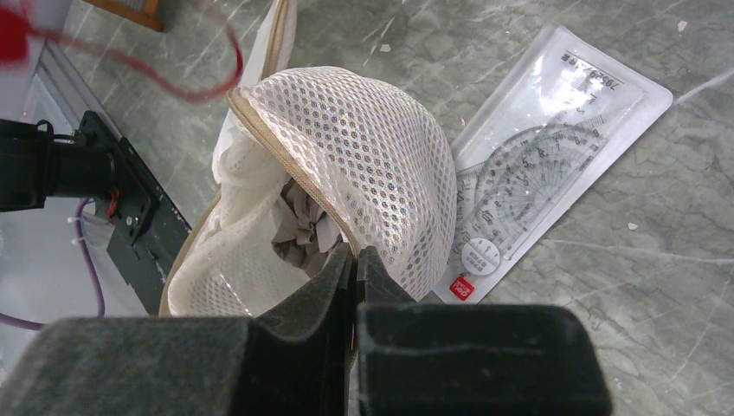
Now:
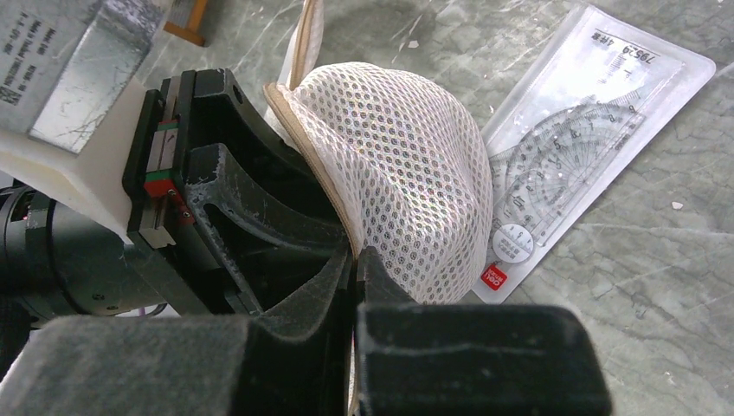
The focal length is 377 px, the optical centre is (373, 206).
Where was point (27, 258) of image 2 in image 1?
out of view
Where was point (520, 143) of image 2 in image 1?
[490, 158]
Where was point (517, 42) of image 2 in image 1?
[489, 54]
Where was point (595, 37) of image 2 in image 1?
[565, 58]
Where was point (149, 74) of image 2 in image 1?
[101, 56]
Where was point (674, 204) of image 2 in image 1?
[630, 225]
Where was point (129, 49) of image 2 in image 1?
moved
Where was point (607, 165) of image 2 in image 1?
[571, 185]
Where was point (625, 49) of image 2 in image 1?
[592, 74]
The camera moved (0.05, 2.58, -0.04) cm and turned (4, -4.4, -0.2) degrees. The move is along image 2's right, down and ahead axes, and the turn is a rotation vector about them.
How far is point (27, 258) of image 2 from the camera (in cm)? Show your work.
Same point in image 1: out of view, so can't triangulate
Depth ≈ 12.5 cm
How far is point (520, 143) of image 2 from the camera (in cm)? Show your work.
Same point in image 1: (490, 158)
Lens distortion: small
With the camera's turn undone = (490, 158) rotated by (-4, 4.4, 0.2) degrees = (522, 184)
Parallax in y = 184 - 143 = 41 px
Pixels from centre = 184 - 206 = -22 px
Depth = (focal length · move down - pixels from centre · move ahead) / parallax = (377 · 2.58 - (-22) · (-0.04)) / 41 = (972.66 - 0.88) / 41 = 971.78 / 41 = 23.7 cm
